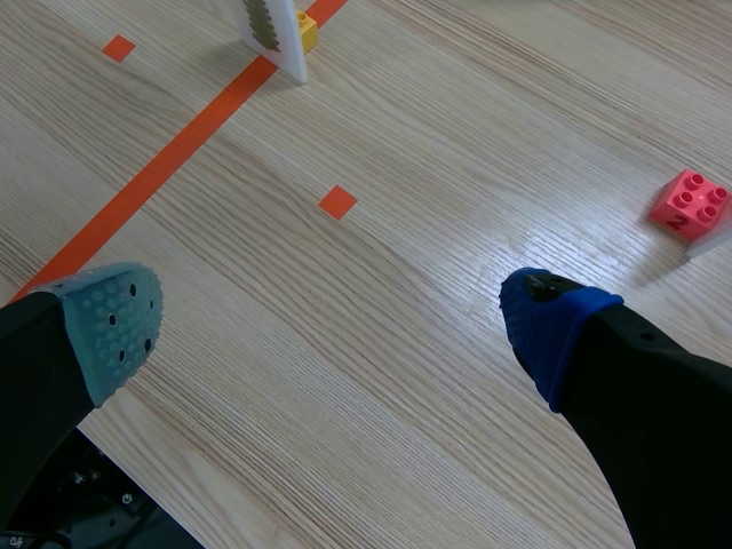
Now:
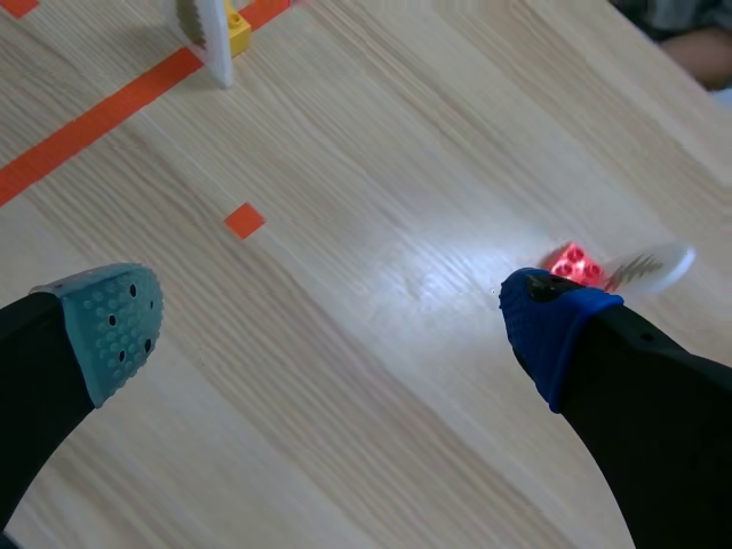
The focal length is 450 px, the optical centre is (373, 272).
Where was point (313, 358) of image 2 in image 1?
[425, 327]
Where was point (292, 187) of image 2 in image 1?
[378, 164]
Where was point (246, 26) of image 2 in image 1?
[312, 24]
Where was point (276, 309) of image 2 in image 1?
[380, 283]
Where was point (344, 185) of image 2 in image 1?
[429, 154]
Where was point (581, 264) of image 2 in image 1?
[703, 190]
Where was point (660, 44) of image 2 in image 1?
out of view
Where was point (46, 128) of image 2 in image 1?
[153, 149]
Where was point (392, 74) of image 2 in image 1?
[459, 40]
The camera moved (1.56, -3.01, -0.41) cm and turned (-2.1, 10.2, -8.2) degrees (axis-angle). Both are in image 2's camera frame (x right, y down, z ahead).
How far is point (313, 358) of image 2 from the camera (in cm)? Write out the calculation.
Same point in image 1: (425, 327)
Lens distortion: small
With the camera's turn undone = (425, 327) rotated by (2.1, -10.2, 8.2) degrees = (338, 311)
Shift in y = 311 - 358 = -47 px
Pixels from centre = 311 - 272 = 39 px
Depth = (focal length * move down - pixels from centre * move ahead) / shift = (450 * (-3.01) - 39 * (-0.41)) / (-47) = (-1354.5 - (-15.99)) / (-47) = -1338.51 / (-47) = 28.5 cm
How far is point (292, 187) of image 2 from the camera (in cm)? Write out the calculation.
Same point in image 1: (378, 164)
Lens distortion: small
With the camera's turn undone = (378, 164) rotated by (2.1, -10.2, 8.2) degrees = (314, 141)
Shift in y = 141 - 187 = -46 px
Pixels from centre = 141 - 272 = -131 px
Depth = (focal length * move down - pixels from centre * move ahead) / shift = (450 * (-3.01) - (-131) * (-0.41)) / (-46) = (-1354.5 - 53.71) / (-46) = -1408.21 / (-46) = 30.6 cm
